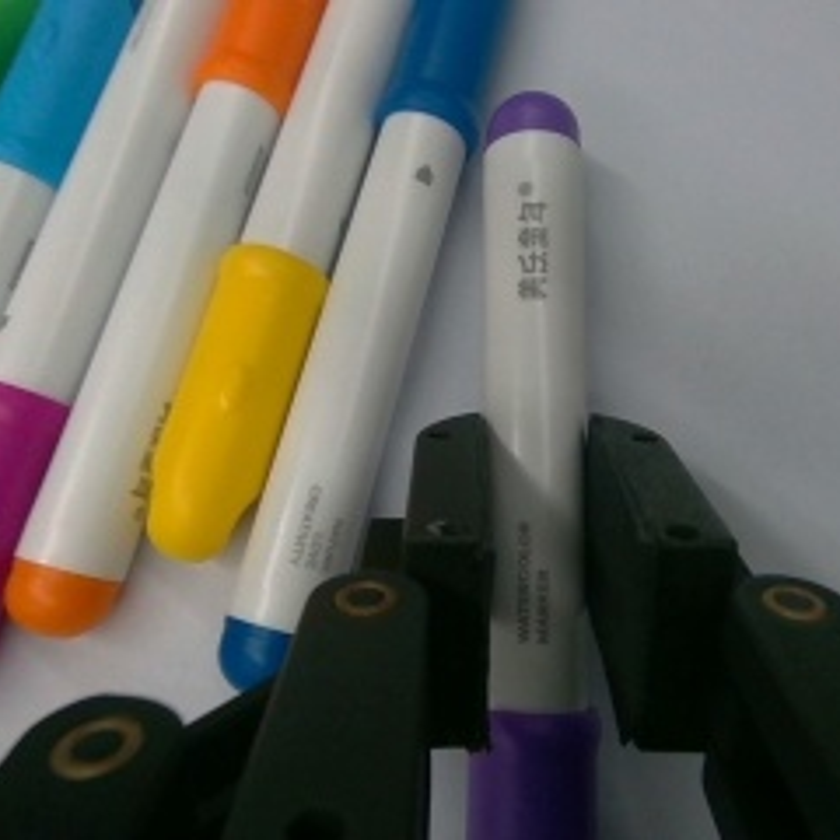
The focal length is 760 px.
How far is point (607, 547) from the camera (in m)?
0.081
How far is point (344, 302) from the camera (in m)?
0.116
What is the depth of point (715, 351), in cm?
12.3
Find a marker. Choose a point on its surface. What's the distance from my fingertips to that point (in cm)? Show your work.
Where the fingertips would meet: pixel (517, 464), depth ≈ 11.2 cm
Marker: pixel (316, 498), depth ≈ 10.8 cm
Ahead = object depth - fingertip depth = 10.8 - 11.2 = -0.4 cm
Right of the fingertips ≈ -2.9 cm
Down from the fingertips ≈ 0.5 cm
Straight-line distance = √(ahead² + right² + down²) = √((-0.4)² + (-2.9)² + 0.5²) = 3.0 cm
